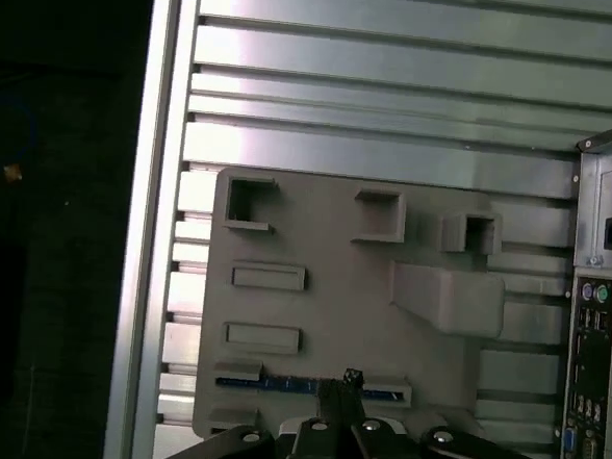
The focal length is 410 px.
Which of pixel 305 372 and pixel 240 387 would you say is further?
pixel 305 372

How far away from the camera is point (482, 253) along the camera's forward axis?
0.30 metres

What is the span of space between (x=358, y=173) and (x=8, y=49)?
127.5 cm

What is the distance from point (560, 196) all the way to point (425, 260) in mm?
125

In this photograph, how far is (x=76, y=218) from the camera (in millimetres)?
1131

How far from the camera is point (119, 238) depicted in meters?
1.13

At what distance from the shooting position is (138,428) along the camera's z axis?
31.8 centimetres

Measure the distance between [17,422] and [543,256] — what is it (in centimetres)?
132.0

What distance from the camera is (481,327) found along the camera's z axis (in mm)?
180

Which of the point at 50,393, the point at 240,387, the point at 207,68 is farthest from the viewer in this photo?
the point at 50,393

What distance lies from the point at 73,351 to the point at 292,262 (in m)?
1.05

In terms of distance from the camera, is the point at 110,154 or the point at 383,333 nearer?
the point at 383,333

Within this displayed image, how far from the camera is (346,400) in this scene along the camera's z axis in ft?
0.48

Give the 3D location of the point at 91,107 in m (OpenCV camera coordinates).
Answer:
(-0.593, -0.336, 1.143)

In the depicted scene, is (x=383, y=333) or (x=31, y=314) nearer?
(x=383, y=333)

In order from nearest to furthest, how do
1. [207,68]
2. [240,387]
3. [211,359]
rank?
1. [240,387]
2. [211,359]
3. [207,68]

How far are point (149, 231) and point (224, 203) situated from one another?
0.278 ft

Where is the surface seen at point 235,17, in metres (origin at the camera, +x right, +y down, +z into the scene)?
(-0.057, -0.172, 0.335)

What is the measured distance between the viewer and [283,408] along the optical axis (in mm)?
313

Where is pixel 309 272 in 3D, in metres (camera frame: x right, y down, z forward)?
(0.003, 0.033, 0.318)

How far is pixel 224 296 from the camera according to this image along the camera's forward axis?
31.6 centimetres

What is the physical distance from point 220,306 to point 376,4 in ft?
0.90

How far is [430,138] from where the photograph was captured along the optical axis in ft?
1.09
